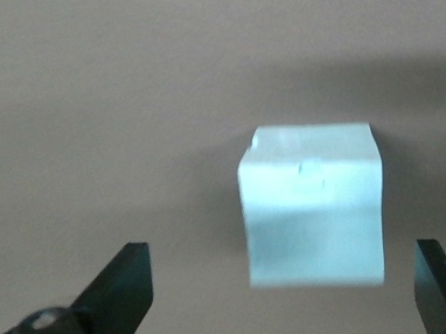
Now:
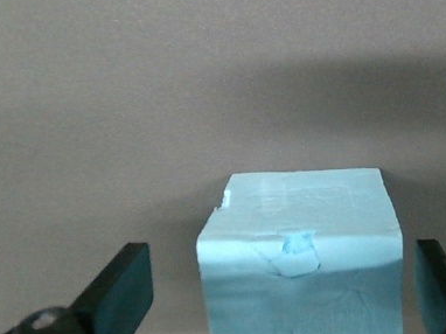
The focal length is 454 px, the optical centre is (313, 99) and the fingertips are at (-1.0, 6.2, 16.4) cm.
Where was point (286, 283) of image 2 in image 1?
[300, 196]
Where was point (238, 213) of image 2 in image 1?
[264, 152]
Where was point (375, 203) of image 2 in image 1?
[364, 145]
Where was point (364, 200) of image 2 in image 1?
[356, 143]
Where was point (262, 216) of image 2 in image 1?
[282, 153]
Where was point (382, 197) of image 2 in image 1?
[370, 142]
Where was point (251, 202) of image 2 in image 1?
[273, 145]
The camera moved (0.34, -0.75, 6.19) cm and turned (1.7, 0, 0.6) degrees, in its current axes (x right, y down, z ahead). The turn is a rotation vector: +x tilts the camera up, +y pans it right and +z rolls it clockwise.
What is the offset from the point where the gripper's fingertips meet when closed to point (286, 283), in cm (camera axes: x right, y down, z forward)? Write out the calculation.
Same point in image 1: (300, 196)
Lens distortion: small
With the camera's turn undone = (300, 196) rotated by (-1.7, 0, -0.6) degrees = (301, 210)
Shift in y = 210 - 283 = -73 px
Pixels from centre = 210 - 99 = 111 px
Depth = (focal length · move down - pixels from centre · move ahead) / shift = (454 · (-0.75) - 111 · 6.19) / (-73) = (-340.5 - 687.09) / (-73) = -1027.59 / (-73) = 14.1 cm
Right of the camera = (x - centre x) · depth / focal length = (286 - 313) · 14.1 / 454 = -0.8 cm
Down from the camera = (y - centre y) · depth / focal length = (283 - 99) · 14.1 / 454 = 5.7 cm
From the fingertips = (right, down, depth) - fingertips = (-0.8, 5.7, 14.1) - (-1.0, 6.2, 16.4) = (0.2, -0.5, -2.3) cm
Between the fingers? yes
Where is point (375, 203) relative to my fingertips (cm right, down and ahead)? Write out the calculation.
Same point in image 1: (364, 145)
Lens distortion: small
With the camera's turn undone = (364, 145) rotated by (-1.7, 0, -0.6) degrees = (365, 158)
Shift in y = 158 - 203 = -45 px
Pixels from centre = 158 - 99 = 59 px
Depth = (focal length · move down - pixels from centre · move ahead) / shift = (454 · (-0.75) - 59 · 6.19) / (-45) = (-340.5 - 365.21) / (-45) = -705.71 / (-45) = 15.7 cm
Right of the camera = (x - centre x) · depth / focal length = (375 - 313) · 15.7 / 454 = 2.1 cm
Down from the camera = (y - centre y) · depth / focal length = (203 - 99) · 15.7 / 454 = 3.6 cm
From the fingertips = (right, down, depth) - fingertips = (2.1, 3.6, 15.7) - (-1.0, 6.2, 16.4) = (3.1, -2.6, -0.7) cm
Between the fingers? no
